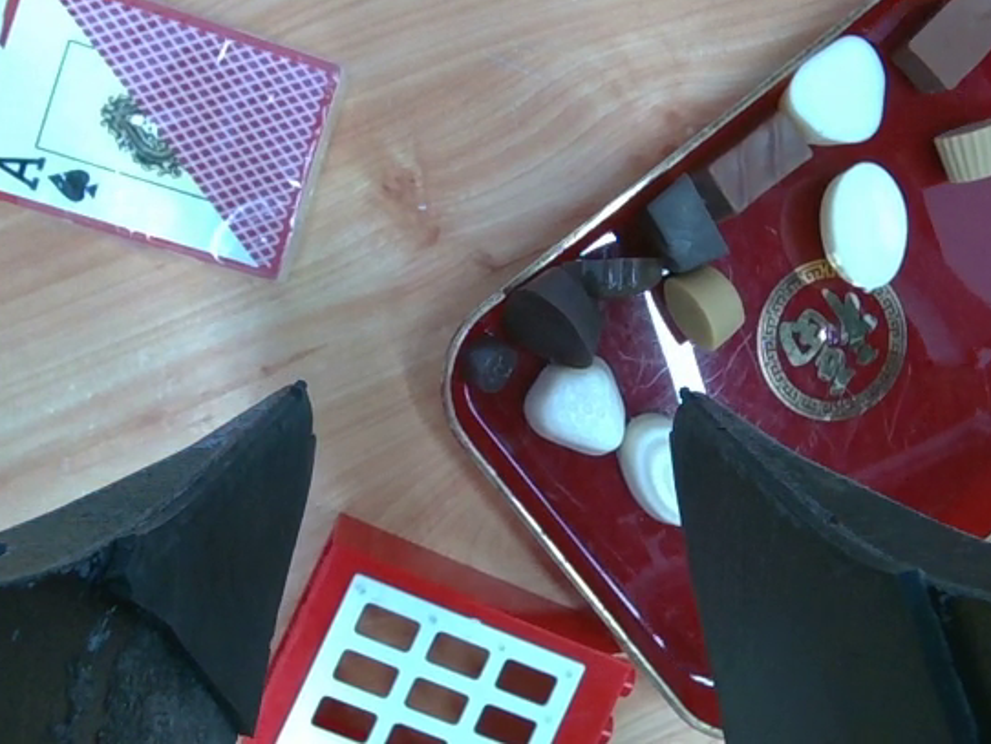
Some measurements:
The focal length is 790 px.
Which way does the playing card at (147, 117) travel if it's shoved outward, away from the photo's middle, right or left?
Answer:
left
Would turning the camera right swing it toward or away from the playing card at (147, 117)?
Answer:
away from
